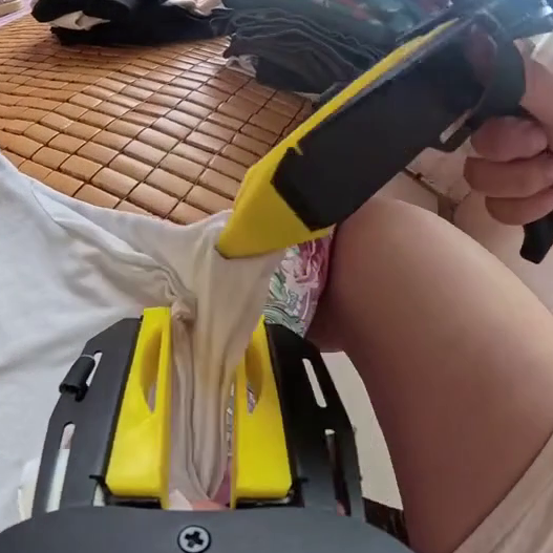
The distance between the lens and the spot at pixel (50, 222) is 19.2 centimeters.
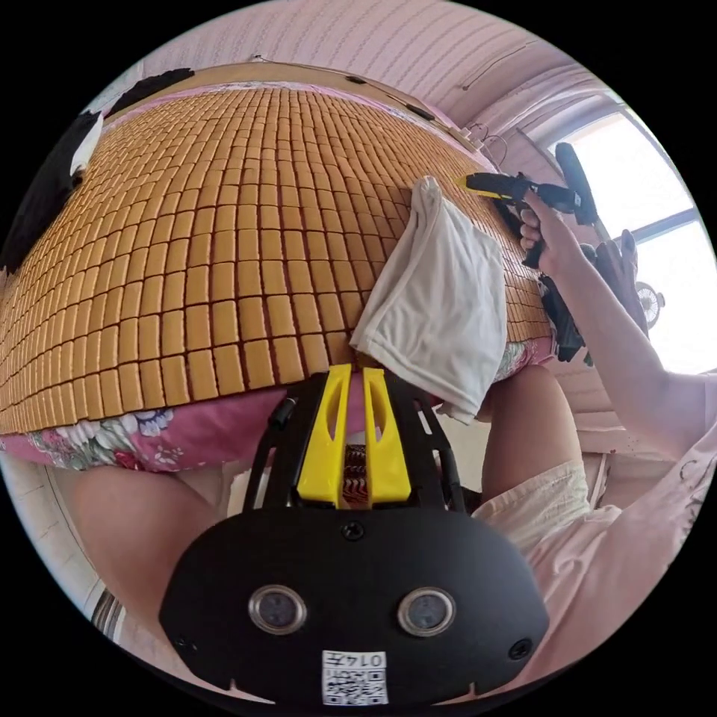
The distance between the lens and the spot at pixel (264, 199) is 18.9 centimeters.
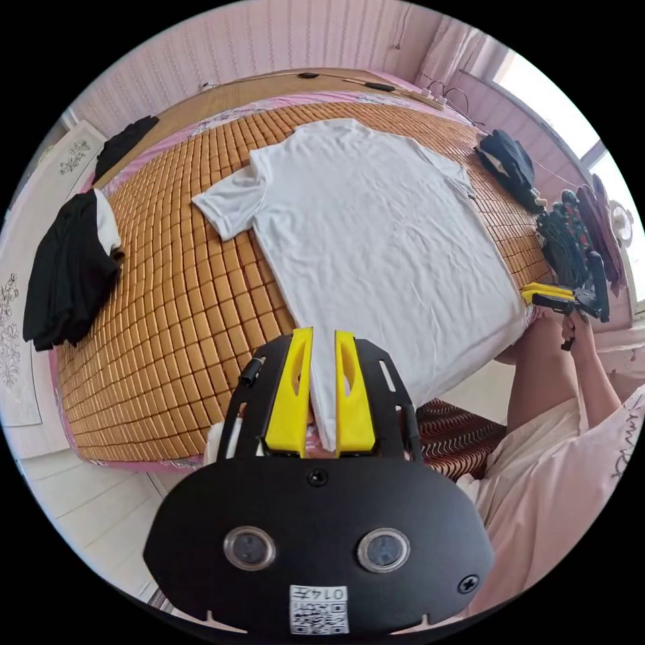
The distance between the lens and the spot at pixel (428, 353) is 26.7 centimeters.
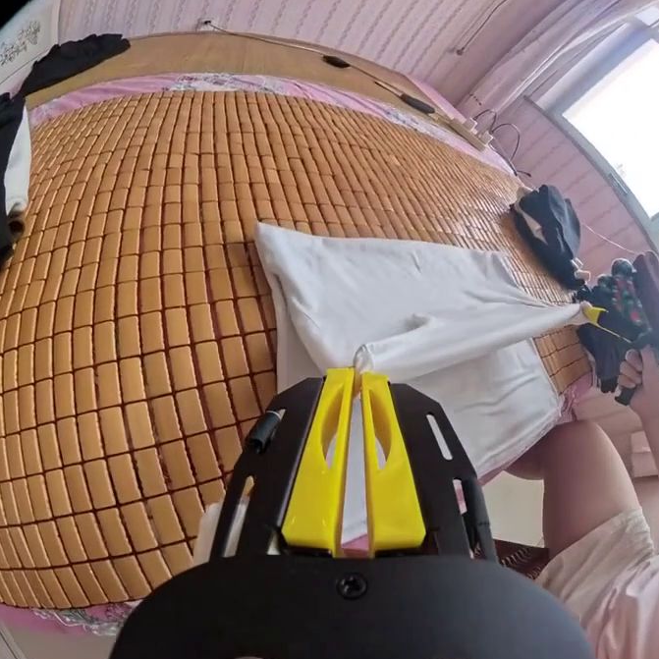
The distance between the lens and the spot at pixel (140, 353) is 23.6 centimeters.
